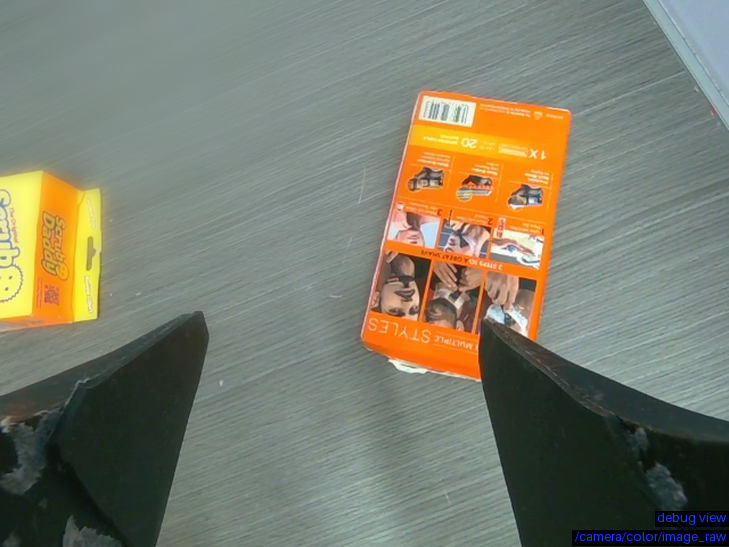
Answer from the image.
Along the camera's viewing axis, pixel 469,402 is 31cm out.
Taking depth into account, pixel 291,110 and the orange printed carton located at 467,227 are 16cm apart.
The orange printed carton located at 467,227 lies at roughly 31cm from the camera.
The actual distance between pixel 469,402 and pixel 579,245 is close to 12cm.
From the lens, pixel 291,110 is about 37cm away.
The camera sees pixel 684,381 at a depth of 30cm.
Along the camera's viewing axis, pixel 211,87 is 38cm out.
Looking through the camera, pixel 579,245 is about 32cm away.
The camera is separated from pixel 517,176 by 31cm.
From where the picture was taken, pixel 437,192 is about 32cm away.
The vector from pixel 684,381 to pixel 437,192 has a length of 19cm.
